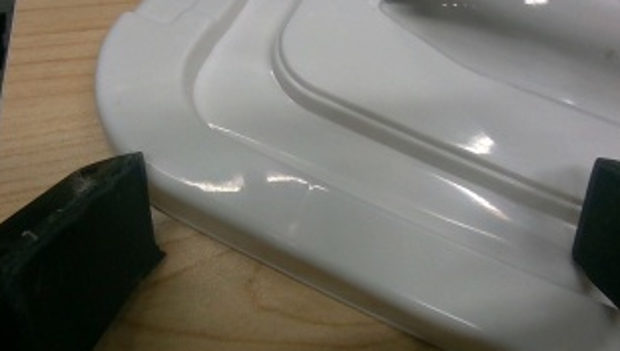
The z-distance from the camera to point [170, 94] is 0.105 m.
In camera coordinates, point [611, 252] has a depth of 0.075 m.
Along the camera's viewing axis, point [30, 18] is 0.130 m out.
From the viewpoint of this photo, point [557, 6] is 0.127 m away.
